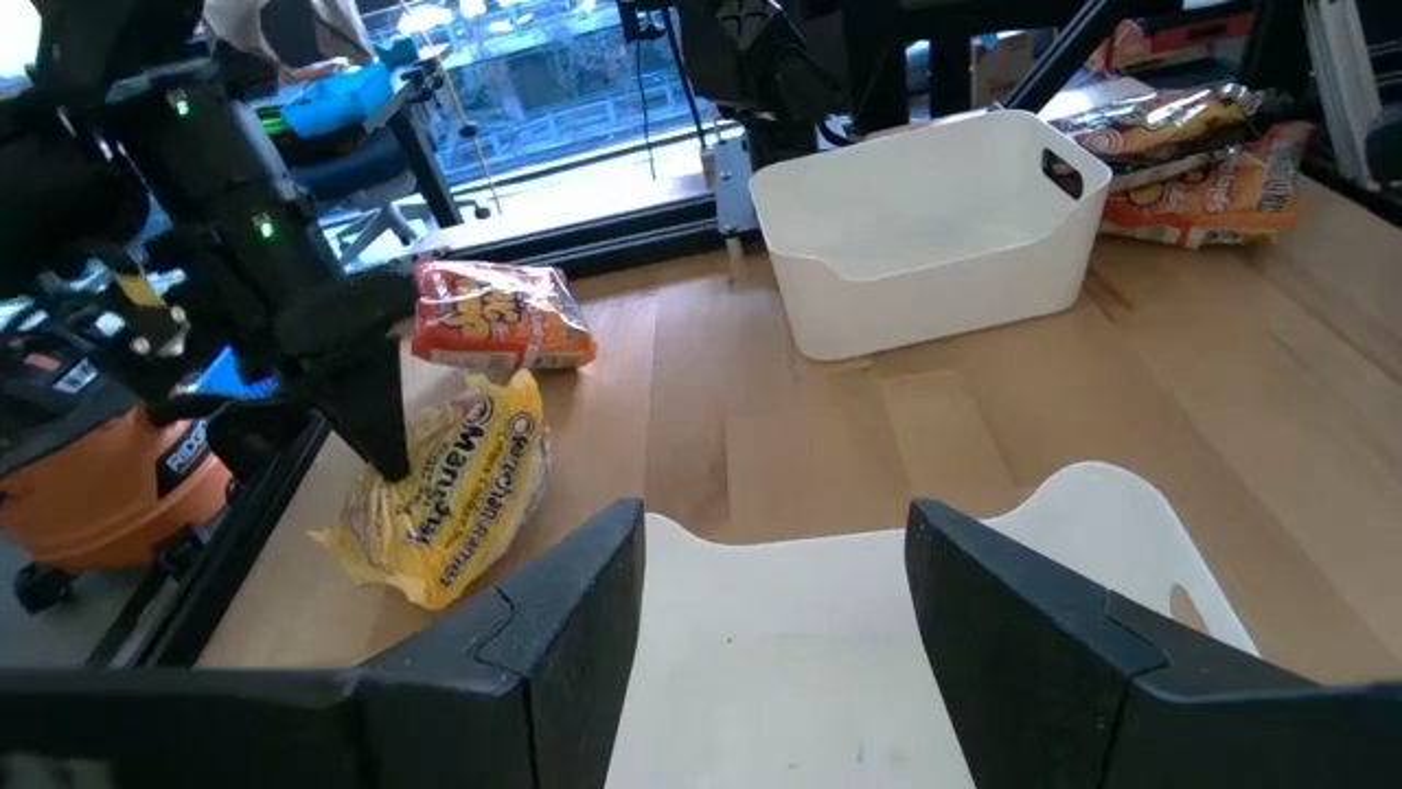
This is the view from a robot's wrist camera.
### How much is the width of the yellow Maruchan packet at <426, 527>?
2.9in

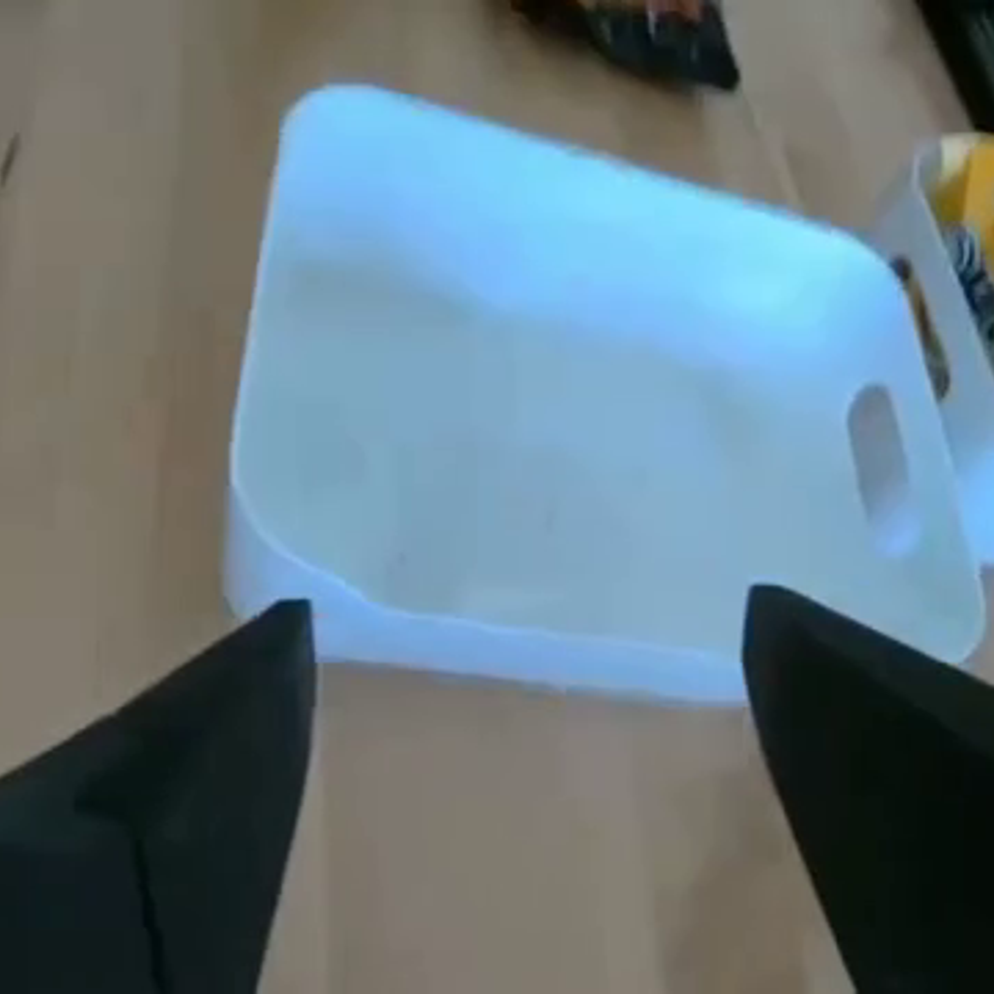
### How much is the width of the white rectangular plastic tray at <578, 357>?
8.2in

